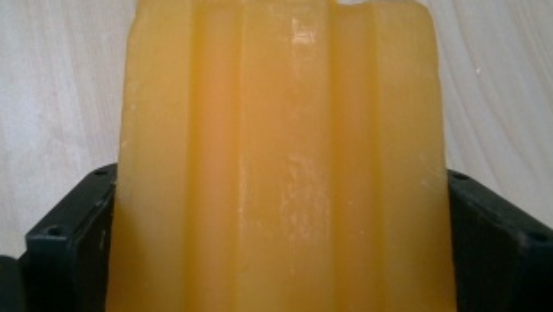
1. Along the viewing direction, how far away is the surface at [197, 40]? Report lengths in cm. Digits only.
8.0
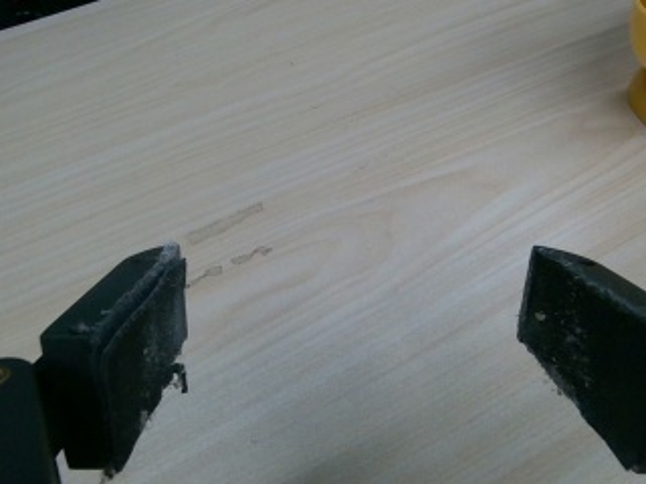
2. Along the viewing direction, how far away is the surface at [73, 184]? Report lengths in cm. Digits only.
24.3
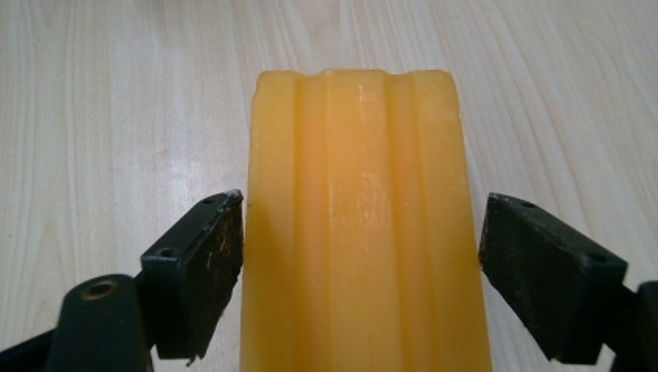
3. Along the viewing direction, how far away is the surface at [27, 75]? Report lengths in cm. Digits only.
21.3
